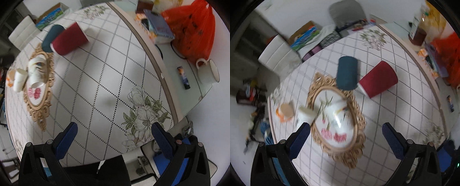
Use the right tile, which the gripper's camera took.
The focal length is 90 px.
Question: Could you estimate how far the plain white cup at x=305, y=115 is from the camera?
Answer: 28.4cm or so.

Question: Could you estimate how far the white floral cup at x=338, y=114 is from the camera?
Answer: 25.2cm or so.

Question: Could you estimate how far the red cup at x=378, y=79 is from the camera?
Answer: 23.3cm or so.

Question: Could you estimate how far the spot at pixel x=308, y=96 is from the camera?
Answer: 35.7cm or so.

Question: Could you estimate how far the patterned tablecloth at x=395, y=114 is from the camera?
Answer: 25.7cm or so.

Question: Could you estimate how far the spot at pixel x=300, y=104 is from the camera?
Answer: 35.9cm or so.

